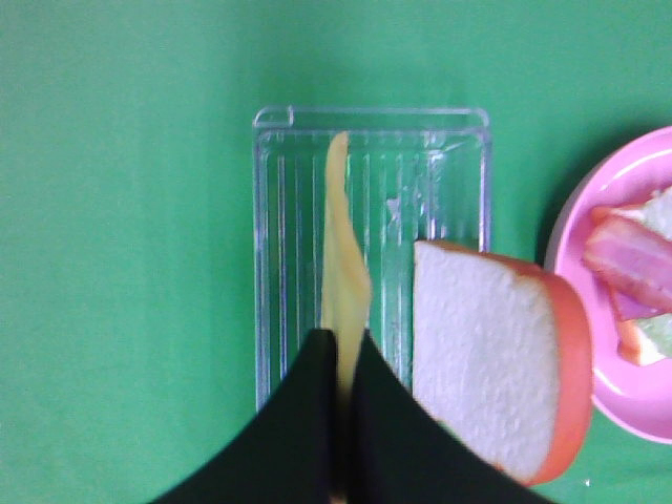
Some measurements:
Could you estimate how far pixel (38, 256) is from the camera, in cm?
30.2 cm
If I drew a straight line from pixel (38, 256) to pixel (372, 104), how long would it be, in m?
0.220 m
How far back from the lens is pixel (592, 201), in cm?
35.5 cm
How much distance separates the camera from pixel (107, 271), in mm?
309 mm
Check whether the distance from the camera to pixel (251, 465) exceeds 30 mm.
yes
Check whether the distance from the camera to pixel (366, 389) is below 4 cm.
no
